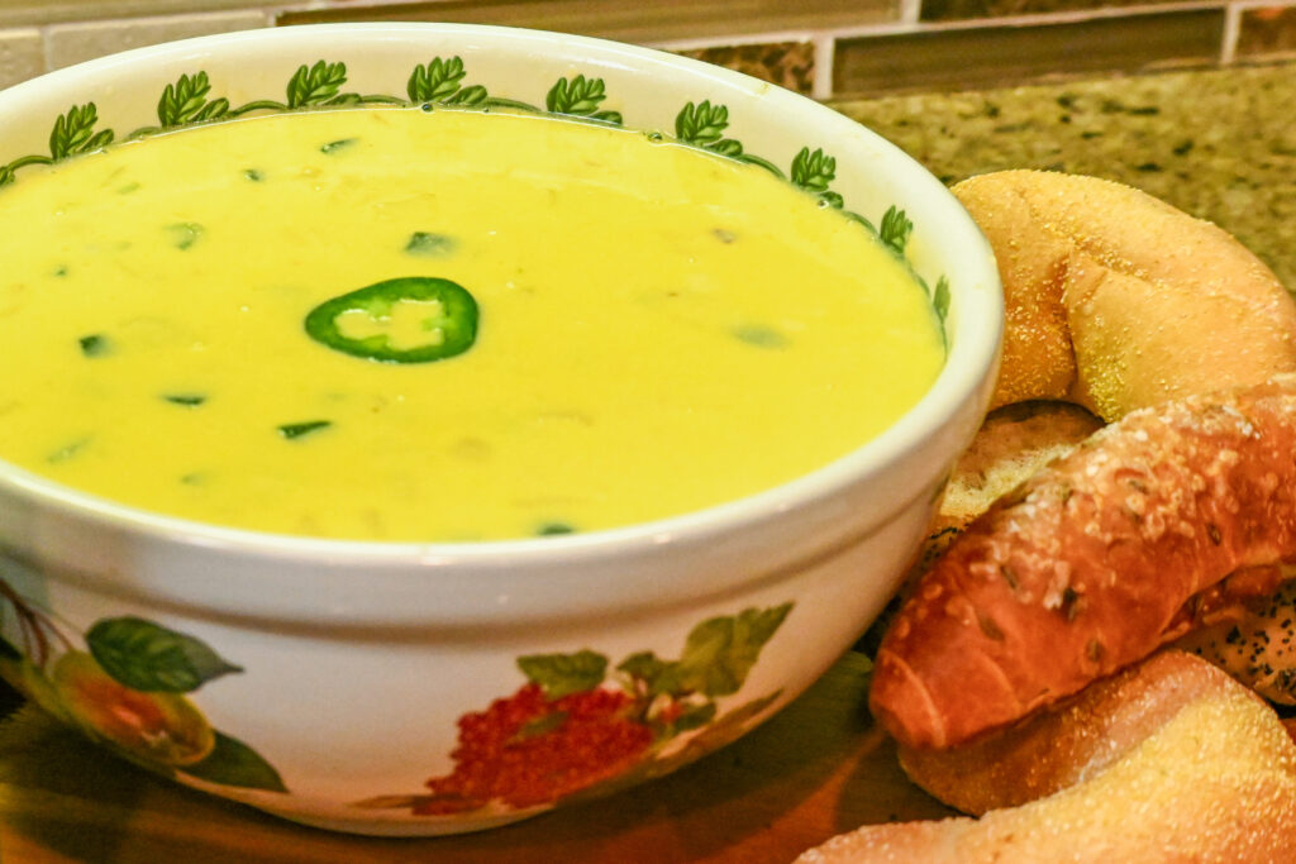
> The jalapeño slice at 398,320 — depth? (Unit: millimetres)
I'd estimate 503 millimetres.
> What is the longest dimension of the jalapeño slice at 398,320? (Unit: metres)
0.037 metres or so.
